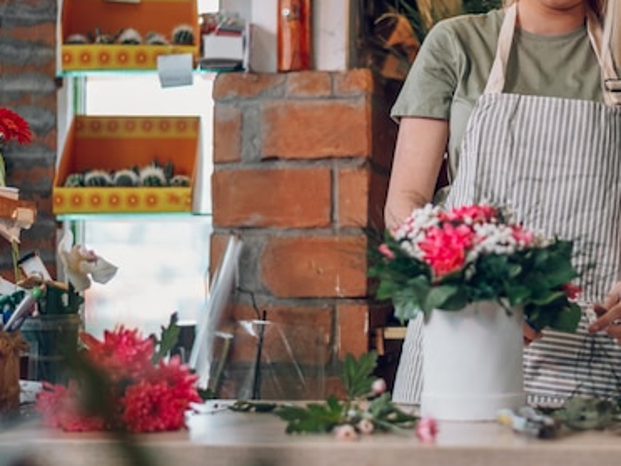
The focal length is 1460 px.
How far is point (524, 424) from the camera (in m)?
1.437
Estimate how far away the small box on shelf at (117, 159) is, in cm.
322.1
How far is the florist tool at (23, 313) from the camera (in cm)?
176.5
